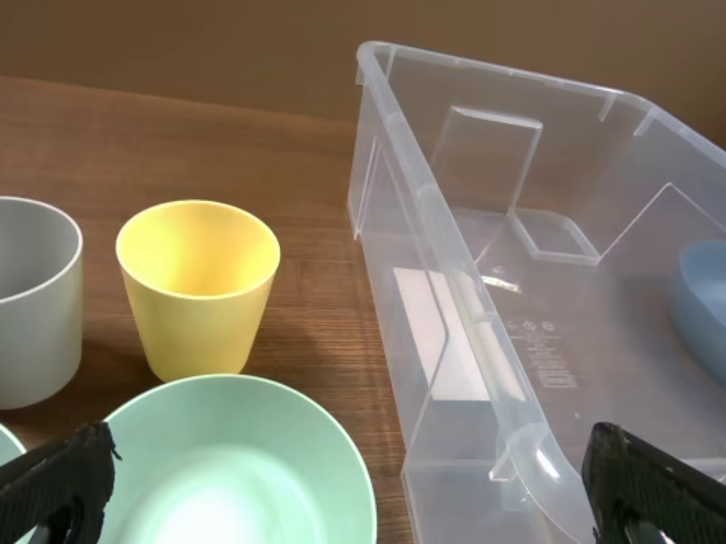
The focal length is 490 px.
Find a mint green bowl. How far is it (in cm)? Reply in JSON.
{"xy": [241, 473], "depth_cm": 24.1}
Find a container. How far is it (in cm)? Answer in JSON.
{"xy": [537, 195], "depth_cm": 49.5}
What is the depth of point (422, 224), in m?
0.209
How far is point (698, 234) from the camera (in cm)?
37.8
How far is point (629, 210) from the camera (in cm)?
44.3
